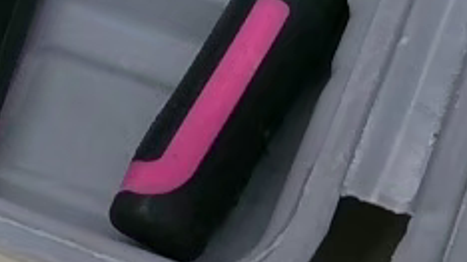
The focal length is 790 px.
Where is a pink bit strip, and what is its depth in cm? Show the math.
Position in the image: (160, 177)
Opposite edges: (144, 194), (287, 7)
Span in pixels = sqrt((287 - 144)^2 + (194 - 7)^2) = 235 px
Physical span: about 2.7 cm
Depth = focal length * physical span / span in pixels = 790 * 2.7 / 235 = 9.1 cm
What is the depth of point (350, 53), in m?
0.091
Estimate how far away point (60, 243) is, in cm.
8.6
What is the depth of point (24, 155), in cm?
10.0
